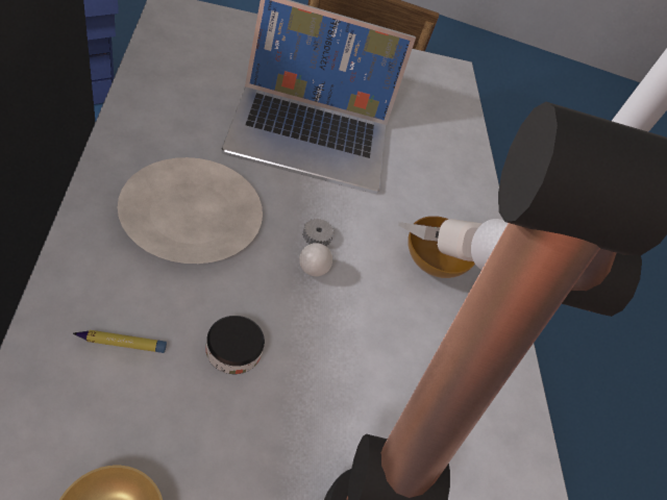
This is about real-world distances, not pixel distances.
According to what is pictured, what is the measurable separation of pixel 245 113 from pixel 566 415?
1.587m

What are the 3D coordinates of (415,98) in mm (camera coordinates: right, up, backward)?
(196, 363, -1423)

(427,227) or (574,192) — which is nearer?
(574,192)

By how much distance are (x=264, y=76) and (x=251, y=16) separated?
0.304 metres

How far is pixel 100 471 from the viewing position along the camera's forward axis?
0.722 metres

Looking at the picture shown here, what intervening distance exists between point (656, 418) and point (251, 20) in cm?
195.7

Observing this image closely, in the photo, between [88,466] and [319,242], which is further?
[319,242]

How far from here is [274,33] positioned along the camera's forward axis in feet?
3.993

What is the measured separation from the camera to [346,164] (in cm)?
120.5

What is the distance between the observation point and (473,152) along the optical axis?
134.5cm

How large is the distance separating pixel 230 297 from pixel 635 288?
1.946 ft

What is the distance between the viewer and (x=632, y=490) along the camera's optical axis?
197.9 centimetres

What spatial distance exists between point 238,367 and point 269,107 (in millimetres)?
616

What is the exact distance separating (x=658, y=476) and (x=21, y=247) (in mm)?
2091

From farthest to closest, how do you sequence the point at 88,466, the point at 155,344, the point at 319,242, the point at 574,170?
the point at 319,242, the point at 155,344, the point at 88,466, the point at 574,170

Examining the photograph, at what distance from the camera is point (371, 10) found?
194.2 centimetres

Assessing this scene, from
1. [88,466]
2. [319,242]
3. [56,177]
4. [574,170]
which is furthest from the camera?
[56,177]

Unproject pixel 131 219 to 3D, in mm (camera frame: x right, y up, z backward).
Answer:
(-337, 51, -994)

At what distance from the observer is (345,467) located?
2.733 feet

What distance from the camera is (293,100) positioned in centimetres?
129.1

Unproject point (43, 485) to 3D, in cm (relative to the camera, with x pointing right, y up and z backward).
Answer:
(-35.7, -29.0, -73.2)

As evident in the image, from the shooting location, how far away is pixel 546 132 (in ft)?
1.295
